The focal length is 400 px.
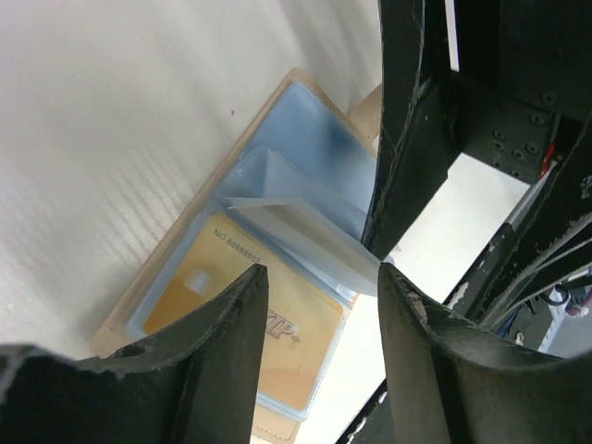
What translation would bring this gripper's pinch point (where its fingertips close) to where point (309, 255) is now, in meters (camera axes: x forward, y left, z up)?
(0.035, 0.004, 0.004)

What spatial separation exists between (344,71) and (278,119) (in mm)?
60

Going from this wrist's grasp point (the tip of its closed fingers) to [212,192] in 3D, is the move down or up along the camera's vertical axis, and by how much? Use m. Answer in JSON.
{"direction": "up", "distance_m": 0.032}

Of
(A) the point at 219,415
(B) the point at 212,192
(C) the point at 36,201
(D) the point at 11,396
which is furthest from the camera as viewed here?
(B) the point at 212,192

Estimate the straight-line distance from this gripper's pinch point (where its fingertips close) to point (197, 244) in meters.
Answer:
0.053

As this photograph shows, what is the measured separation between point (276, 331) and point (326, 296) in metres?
0.033

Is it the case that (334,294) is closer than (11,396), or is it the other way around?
(11,396)

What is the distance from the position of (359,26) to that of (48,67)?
162mm

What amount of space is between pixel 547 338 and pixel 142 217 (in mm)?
356

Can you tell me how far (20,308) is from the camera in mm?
140

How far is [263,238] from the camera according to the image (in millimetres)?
183

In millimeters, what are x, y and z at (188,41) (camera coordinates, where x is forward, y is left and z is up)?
(176, 46, 78)

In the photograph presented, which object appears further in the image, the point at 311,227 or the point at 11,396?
the point at 311,227

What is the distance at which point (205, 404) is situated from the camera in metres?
0.072

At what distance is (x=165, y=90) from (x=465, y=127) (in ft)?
0.429

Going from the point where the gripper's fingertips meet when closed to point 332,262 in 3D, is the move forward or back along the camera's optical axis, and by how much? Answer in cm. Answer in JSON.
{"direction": "forward", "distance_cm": 2.9}

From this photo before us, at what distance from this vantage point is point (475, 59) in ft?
0.486

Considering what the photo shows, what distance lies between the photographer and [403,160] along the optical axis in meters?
0.157

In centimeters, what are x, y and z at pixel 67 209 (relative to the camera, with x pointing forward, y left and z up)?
(14.9, 8.1, 0.4)

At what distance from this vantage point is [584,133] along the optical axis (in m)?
0.103

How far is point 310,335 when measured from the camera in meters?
0.192

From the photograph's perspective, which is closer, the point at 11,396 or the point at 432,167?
the point at 11,396

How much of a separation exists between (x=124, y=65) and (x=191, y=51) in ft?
0.096

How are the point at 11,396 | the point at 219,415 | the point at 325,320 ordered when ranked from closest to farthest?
the point at 11,396
the point at 219,415
the point at 325,320

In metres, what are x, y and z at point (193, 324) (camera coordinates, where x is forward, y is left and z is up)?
(0.091, 0.023, -0.023)

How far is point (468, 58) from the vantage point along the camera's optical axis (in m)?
0.150

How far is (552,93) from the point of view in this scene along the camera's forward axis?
12.7 cm
